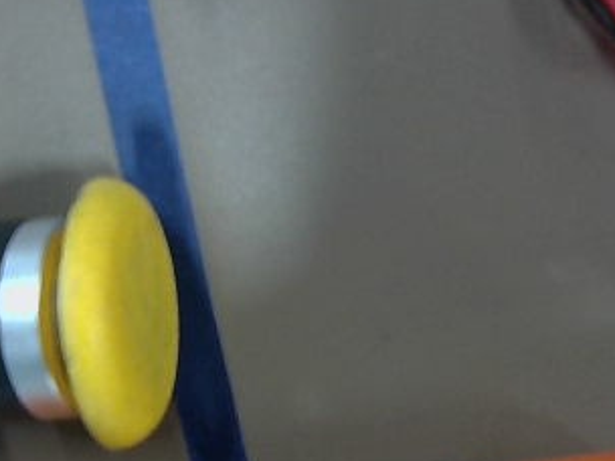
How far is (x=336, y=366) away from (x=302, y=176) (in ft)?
0.111

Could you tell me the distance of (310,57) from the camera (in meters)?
0.150

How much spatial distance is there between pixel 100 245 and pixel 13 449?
0.193 ft

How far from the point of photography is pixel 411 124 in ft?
0.500

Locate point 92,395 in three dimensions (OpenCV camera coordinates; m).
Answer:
(-0.029, 0.022, 0.127)

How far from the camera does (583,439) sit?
164 millimetres

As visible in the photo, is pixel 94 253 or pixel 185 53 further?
pixel 185 53

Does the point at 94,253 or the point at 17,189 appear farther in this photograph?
the point at 17,189

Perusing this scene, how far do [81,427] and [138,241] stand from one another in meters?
0.047

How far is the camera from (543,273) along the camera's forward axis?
0.157 metres

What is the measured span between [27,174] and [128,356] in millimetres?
42

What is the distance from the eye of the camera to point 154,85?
0.152 metres

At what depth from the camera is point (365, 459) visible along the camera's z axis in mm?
166

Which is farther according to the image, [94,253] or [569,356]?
[569,356]

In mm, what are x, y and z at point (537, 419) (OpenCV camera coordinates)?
(41, 33, 163)

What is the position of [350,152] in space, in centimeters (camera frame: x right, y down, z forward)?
(0.7, -1.3, 15.4)

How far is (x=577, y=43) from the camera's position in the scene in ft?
0.489

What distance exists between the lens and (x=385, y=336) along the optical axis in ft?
0.527

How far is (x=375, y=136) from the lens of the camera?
153mm

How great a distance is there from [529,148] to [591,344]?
1.43 inches
